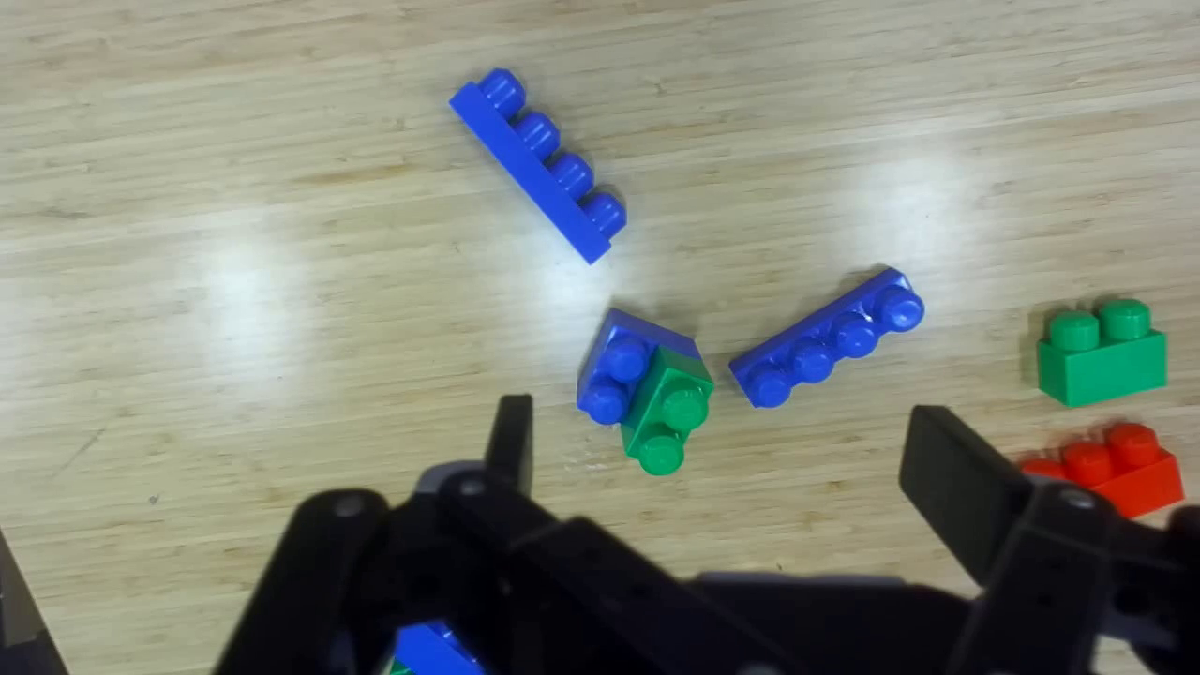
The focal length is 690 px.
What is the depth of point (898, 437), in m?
0.516
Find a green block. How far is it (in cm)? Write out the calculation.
Position in the image: (1102, 371)
Opposite edges: (1090, 311), (1111, 398)
Span in pixels = √((1111 − 1090)² + (398 − 311)²) = 89 px
Real span ≈ 6.4 cm
Distance from the camera = focal length × real span ÷ span in pixels = 690 × 6.4 ÷ 89 = 49.6 cm
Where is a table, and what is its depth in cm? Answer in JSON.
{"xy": [252, 292], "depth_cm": 46.5}
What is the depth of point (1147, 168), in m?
0.453
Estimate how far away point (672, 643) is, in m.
0.074
